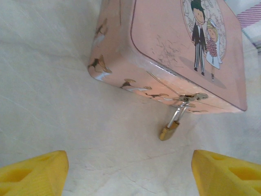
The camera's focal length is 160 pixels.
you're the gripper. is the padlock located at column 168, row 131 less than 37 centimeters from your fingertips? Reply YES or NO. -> YES
